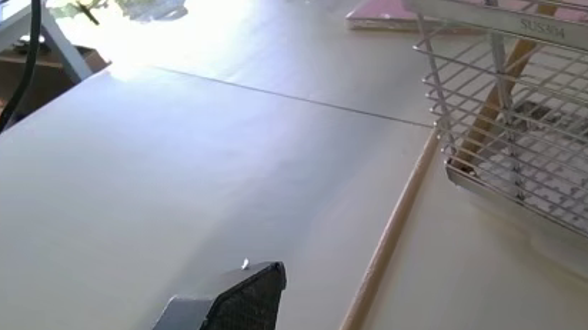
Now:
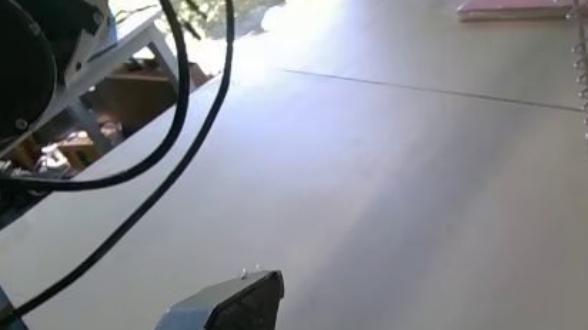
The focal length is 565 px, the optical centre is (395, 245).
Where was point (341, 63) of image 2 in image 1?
[228, 66]
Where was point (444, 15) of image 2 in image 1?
[335, 20]
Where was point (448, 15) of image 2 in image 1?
[339, 21]
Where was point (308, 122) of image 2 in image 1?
[186, 129]
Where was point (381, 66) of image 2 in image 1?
[267, 72]
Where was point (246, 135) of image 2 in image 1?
[120, 140]
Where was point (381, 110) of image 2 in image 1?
[260, 121]
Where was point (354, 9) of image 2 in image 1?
[249, 8]
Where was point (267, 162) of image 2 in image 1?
[138, 172]
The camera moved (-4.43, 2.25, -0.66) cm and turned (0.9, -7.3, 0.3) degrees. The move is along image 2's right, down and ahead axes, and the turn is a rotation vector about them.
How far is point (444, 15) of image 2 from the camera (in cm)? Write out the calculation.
In image 1: (335, 20)
Lens distortion: small
With the camera's turn undone = (335, 20) rotated by (-0.9, 7.3, -0.3) degrees = (406, 32)
Parallax in x = 406 - 444 = -38 px
Pixels from centre = 406 - 395 = 11 px
Depth = (focal length * move right - pixels from centre * move ahead) / parallax = (565 * (-4.43) - 11 * (-0.66)) / (-38) = (-2502.95 - (-7.26)) / (-38) = -2495.69 / (-38) = 65.7 cm
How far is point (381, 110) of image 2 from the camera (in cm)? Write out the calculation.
In image 1: (260, 121)
Lens distortion: small
With the camera's turn undone = (260, 121) rotated by (-0.9, 7.3, -0.3) degrees = (334, 133)
Parallax in x = 334 - 381 = -47 px
Pixels from centre = 334 - 395 = -61 px
Depth = (focal length * move right - pixels from centre * move ahead) / parallax = (565 * (-4.43) - (-61) * (-0.66)) / (-47) = (-2502.95 - 40.26) / (-47) = -2543.21 / (-47) = 54.1 cm
